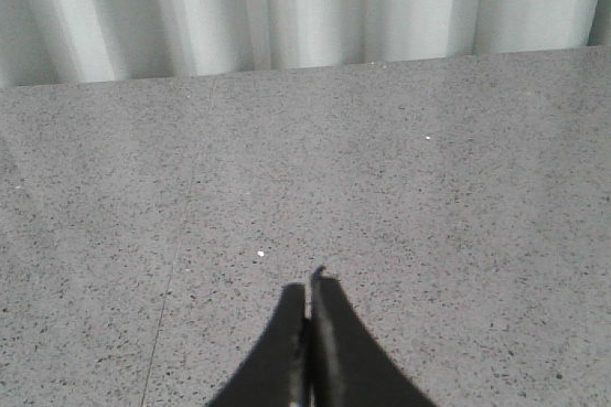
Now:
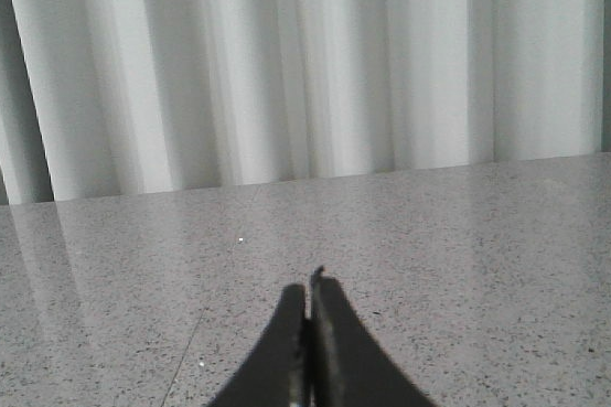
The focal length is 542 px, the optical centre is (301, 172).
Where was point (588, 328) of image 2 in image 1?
[558, 341]
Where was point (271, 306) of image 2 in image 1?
[238, 291]
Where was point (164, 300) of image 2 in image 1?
[122, 277]
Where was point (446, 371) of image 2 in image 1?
hidden
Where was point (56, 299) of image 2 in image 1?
[1, 267]
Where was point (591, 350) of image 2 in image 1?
[559, 375]
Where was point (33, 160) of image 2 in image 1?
out of view
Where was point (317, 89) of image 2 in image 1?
out of view
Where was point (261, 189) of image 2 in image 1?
[218, 84]
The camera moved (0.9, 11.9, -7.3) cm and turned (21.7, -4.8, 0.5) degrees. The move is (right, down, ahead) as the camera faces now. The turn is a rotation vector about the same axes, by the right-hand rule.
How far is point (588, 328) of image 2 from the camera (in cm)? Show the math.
In image 1: (558, 341)
Lens distortion: small
Corrected for the turn = (558, 341) rotated by (-21.7, 4.8, -0.5) degrees = (689, 626)
Disparity in y = 626 - 328 = 298 px
Pixels from centre = 626 - 172 = 454 px
Depth = (focal length · move down - pixels from centre · move ahead) / disparity = (542 · 11.9 - 454 · (-7.3)) / 298 = (6449.8 - (-3314.2)) / 298 = 9764 / 298 = 32.8 cm
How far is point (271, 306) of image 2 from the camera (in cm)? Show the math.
In image 1: (238, 291)
Lens distortion: small
Corrected for the turn = (238, 291) rotated by (-21.7, 4.8, -0.5) degrees = (279, 537)
Disparity in y = 537 - 306 = 231 px
Pixels from centre = 537 - 172 = 365 px
Depth = (focal length · move down - pixels from centre · move ahead) / disparity = (542 · 11.9 - 365 · (-7.3)) / 231 = (6449.8 - (-2664.5)) / 231 = 9114.3 / 231 = 39.5 cm
